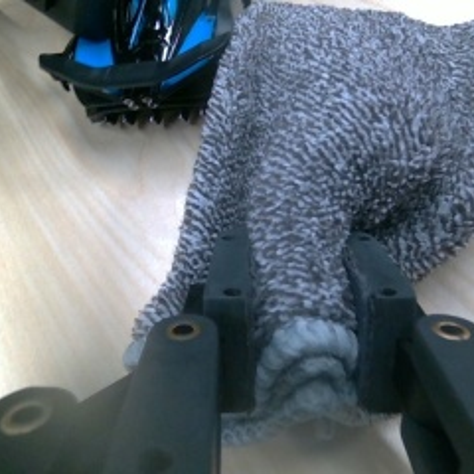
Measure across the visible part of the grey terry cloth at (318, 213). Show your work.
Actual span ≈ 6.1 cm
Opposite edges: (193, 172), (448, 256)
Span in the image = √((448 - 193)² + (256 - 172)²) = 268 px
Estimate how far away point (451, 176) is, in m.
0.095
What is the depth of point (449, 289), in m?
0.118
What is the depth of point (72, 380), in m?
0.120
